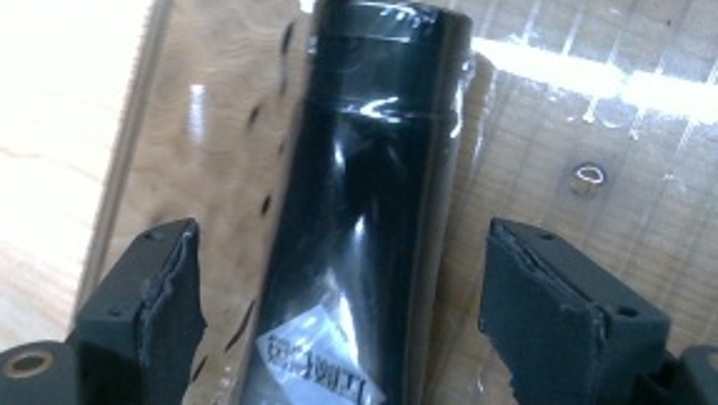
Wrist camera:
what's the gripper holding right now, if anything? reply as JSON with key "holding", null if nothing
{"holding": null}

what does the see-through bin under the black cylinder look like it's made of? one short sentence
It looks like clear plastic.

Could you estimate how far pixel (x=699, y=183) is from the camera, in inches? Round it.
5 inches.

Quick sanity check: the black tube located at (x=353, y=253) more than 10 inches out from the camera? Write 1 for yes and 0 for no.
0

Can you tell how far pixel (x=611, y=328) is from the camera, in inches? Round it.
3 inches.

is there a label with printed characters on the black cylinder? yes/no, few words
Yes, a pale label.

